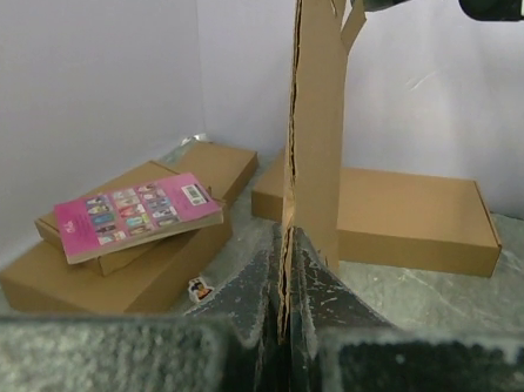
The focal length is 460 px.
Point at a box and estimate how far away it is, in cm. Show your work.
Pixel: (40, 284)
Opposite edges: (4, 292), (210, 260)
Size in the image = sqrt((210 - 4)^2 + (292 - 260)^2) = 208 px
Physical size ≈ 26.6 cm
Depth = focal length * physical size / size in the image = 460 * 26.6 / 208 = 58.8 cm
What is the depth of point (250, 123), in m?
1.011
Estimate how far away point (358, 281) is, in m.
0.663
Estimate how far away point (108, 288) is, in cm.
55.1
